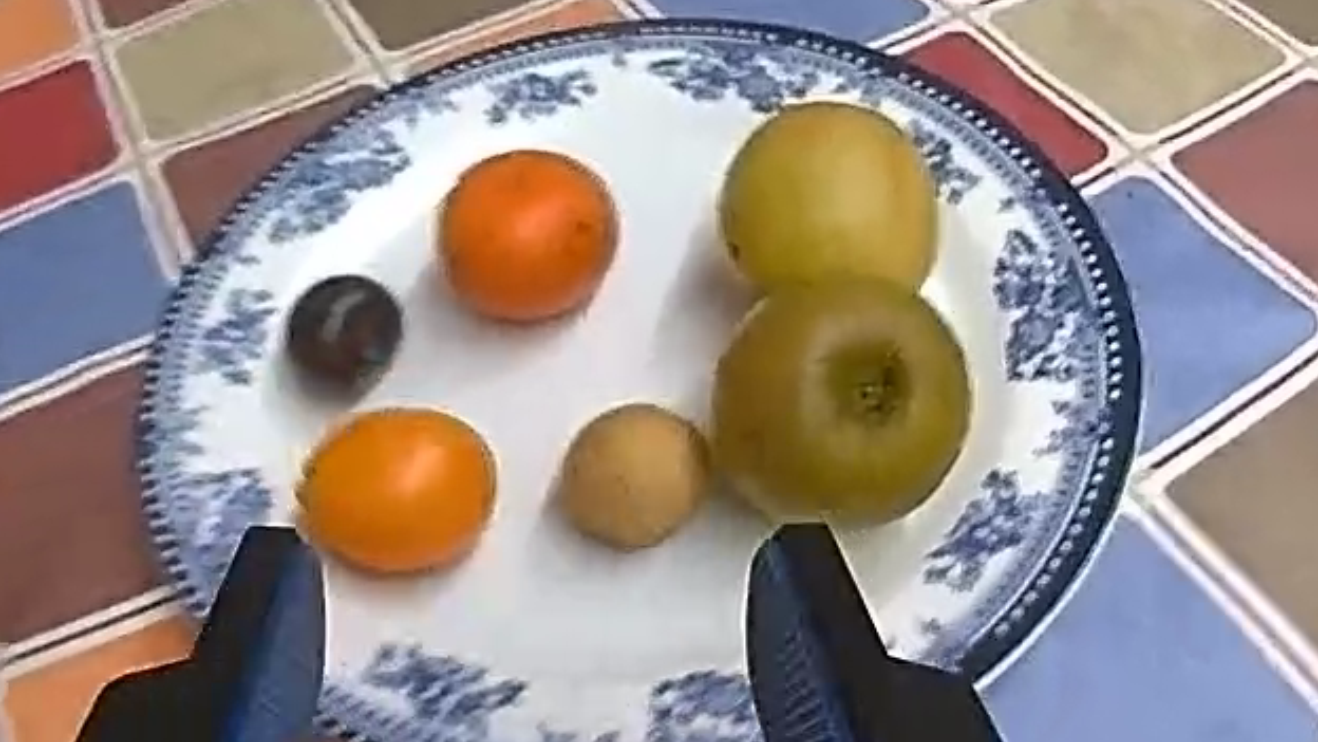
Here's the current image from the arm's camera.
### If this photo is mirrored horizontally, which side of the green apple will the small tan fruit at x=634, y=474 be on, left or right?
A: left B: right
B

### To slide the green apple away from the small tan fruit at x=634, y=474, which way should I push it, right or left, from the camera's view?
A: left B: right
B

